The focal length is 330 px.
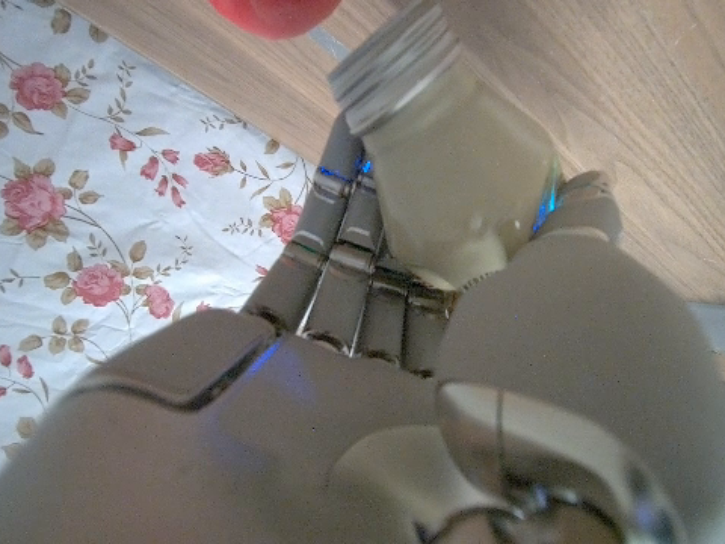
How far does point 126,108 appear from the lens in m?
0.415

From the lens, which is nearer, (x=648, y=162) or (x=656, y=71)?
(x=656, y=71)

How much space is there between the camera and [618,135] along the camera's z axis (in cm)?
19.7

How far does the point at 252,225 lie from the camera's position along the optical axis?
47.3 cm

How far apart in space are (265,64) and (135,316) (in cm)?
32.0

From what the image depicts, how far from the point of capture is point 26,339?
0.397 meters

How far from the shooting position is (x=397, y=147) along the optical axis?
0.308ft

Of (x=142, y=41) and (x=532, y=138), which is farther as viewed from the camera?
(x=142, y=41)

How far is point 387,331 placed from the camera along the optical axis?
10.9 cm

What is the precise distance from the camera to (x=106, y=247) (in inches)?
16.38

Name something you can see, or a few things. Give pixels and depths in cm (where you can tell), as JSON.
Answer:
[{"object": "red ball", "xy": [275, 12]}, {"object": "bottle", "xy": [443, 166], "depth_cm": 9.3}]

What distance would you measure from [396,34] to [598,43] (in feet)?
0.448

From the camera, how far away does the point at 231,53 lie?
310 millimetres

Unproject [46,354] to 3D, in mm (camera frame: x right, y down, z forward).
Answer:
(-359, 88, 403)

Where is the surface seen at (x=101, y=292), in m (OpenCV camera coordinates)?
(-0.306, 0.023, 0.415)

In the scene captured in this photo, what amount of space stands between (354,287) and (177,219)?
1.335 ft

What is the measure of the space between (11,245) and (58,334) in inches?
3.91

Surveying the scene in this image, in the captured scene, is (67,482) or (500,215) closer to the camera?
(67,482)
